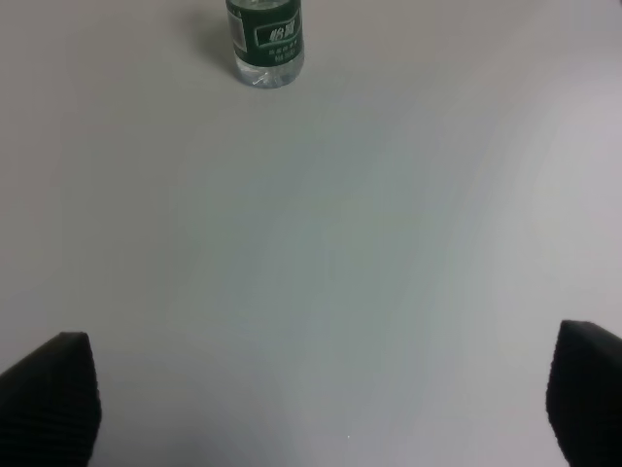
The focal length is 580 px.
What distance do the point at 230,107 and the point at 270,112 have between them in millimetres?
34

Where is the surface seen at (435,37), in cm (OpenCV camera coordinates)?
(11.3, -17.8, 52.6)

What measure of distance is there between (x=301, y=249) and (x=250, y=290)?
0.046 m

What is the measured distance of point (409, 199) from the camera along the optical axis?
41.8 centimetres

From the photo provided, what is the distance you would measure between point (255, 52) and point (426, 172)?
16.8cm

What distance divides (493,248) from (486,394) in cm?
10.2

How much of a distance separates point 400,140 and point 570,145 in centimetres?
12.6

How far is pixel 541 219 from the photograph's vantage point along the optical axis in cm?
40.4

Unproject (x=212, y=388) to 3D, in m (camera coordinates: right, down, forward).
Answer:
(-0.056, 0.087, 0.339)

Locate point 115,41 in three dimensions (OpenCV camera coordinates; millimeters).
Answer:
(-176, -177, 536)

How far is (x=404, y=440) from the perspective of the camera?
1.048 feet

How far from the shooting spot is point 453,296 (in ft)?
1.216

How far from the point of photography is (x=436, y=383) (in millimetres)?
337

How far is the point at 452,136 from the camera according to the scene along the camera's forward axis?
454mm

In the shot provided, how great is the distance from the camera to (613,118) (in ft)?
1.506

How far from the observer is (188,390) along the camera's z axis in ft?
1.112

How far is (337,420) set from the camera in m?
0.326

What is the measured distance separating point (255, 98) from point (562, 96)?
9.80 inches
